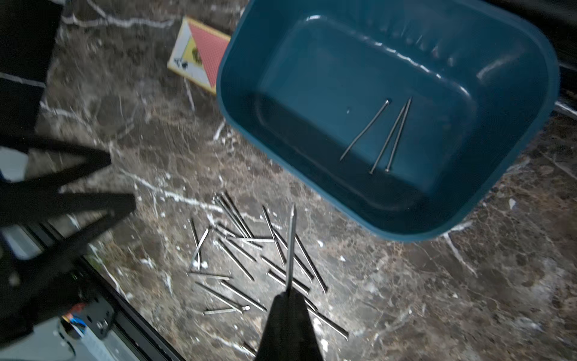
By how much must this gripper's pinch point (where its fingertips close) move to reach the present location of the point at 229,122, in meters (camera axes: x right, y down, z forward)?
(-0.056, -0.108, 0.105)

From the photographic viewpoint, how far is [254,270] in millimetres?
267

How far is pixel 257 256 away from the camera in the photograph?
0.266 m

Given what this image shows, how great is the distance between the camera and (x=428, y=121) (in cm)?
20.1

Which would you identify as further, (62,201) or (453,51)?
(453,51)

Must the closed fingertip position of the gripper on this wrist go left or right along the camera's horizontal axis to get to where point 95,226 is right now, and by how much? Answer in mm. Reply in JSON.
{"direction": "left", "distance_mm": 129}

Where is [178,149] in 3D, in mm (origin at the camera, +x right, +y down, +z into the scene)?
(-161, -49, 303)

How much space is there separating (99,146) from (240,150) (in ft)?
0.932

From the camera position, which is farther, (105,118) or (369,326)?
(105,118)

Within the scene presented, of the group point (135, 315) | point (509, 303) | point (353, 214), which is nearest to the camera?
point (353, 214)

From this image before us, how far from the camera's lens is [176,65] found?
27.7cm

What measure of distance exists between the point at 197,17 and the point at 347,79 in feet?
0.769

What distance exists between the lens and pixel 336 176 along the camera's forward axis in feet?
0.750

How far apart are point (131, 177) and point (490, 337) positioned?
494mm

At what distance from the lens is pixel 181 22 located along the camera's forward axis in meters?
0.298

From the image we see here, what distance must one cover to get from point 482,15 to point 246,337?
0.377 metres

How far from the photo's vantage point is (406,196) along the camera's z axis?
20.7 centimetres

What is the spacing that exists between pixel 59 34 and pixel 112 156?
263 millimetres

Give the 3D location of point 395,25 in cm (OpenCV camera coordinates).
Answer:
(10.2, -13.8, 18.7)

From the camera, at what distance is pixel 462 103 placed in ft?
0.628

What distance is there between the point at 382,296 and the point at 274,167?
0.183 meters

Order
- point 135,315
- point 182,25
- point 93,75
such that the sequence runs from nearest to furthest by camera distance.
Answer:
point 182,25, point 135,315, point 93,75

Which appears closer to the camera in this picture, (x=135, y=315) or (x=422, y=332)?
(x=422, y=332)

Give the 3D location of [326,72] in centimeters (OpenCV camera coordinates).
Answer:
(4.7, -11.9, 23.1)

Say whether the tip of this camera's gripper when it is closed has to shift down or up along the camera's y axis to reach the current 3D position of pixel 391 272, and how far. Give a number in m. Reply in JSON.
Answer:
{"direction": "down", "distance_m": 0.037}

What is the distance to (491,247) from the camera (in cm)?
19.0

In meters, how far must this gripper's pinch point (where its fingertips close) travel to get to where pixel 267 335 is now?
0.029
